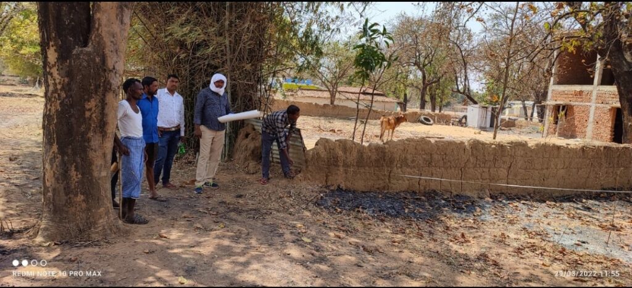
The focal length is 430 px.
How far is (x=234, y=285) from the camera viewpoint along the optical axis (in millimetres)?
3154

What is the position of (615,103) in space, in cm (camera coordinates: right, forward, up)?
(1264, 1809, 171)

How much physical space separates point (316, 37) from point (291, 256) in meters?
4.05

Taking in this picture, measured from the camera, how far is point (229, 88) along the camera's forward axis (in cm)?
691

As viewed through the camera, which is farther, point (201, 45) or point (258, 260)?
point (201, 45)

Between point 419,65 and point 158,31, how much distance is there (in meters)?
25.9

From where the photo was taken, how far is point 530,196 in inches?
305

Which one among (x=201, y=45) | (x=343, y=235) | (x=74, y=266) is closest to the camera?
(x=74, y=266)

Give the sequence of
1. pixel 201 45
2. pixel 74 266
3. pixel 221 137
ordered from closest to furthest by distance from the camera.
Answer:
1. pixel 74 266
2. pixel 221 137
3. pixel 201 45

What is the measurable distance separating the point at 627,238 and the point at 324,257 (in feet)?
15.9

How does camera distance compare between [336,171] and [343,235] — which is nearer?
[343,235]

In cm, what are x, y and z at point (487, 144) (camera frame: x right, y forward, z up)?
(296, 738, -2)

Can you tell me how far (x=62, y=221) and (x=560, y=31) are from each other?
11023 millimetres

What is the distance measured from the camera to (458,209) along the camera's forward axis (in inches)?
257

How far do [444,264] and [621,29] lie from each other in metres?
7.76

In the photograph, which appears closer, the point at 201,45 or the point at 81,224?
the point at 81,224

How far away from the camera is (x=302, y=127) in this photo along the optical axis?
1786 centimetres

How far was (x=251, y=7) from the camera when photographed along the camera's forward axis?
6473 millimetres

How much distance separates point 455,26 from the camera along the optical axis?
888 cm

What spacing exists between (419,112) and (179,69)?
22260 millimetres

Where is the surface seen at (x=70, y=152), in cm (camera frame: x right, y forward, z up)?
(-207, 361, -8)

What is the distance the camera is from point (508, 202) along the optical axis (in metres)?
7.25

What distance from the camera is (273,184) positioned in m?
6.12
